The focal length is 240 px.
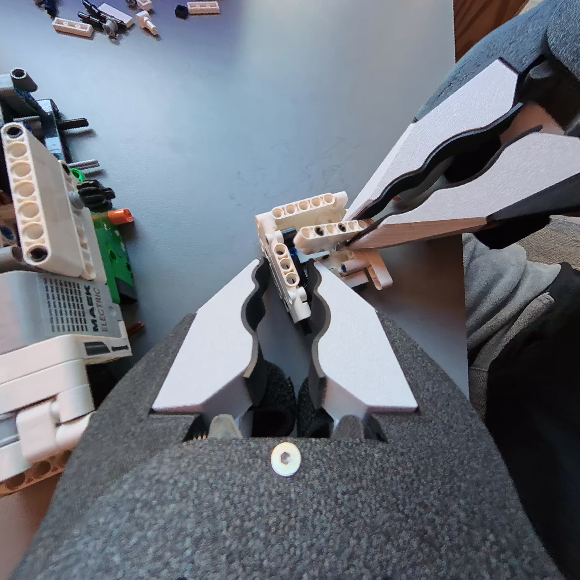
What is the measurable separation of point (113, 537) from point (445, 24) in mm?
396

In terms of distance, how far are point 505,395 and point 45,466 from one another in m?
0.347

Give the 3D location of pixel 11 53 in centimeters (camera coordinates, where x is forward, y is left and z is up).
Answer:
(16.6, 18.9, 16.1)

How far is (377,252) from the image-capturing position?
148 mm

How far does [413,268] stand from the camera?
16.6 cm

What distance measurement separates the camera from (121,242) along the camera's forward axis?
139 millimetres

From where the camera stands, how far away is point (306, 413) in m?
0.129

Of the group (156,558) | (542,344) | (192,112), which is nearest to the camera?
(156,558)

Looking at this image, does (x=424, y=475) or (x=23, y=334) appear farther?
(x=23, y=334)

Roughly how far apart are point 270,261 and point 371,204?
0.208ft

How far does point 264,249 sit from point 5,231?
4.19 inches

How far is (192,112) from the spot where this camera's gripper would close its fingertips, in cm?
13.3

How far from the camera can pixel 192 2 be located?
7.63 inches

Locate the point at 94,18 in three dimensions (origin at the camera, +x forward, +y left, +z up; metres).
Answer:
(0.176, 0.141, 0.196)

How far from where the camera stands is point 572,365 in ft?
0.656

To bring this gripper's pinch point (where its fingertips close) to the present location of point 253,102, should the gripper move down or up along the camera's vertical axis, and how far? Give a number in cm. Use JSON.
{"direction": "up", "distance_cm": 12.6}

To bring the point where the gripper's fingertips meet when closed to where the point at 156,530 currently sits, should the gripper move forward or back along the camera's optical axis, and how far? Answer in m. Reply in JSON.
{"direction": "back", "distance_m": 0.112}

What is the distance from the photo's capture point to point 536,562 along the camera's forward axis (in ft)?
0.134

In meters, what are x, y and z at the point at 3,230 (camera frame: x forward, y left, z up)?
(0.093, 0.110, 0.023)

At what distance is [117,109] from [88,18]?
0.078 metres

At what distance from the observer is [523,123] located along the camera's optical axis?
0.405ft

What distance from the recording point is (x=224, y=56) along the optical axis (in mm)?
190

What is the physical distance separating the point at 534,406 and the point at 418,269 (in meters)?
0.180

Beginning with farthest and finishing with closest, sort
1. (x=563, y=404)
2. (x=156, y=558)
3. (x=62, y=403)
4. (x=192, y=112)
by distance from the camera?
(x=563, y=404) → (x=192, y=112) → (x=62, y=403) → (x=156, y=558)

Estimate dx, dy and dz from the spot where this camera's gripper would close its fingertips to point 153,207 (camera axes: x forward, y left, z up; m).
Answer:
(0.000, 0.086, 0.037)

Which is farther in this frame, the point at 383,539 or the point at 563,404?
the point at 563,404

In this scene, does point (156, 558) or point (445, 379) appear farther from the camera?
point (445, 379)
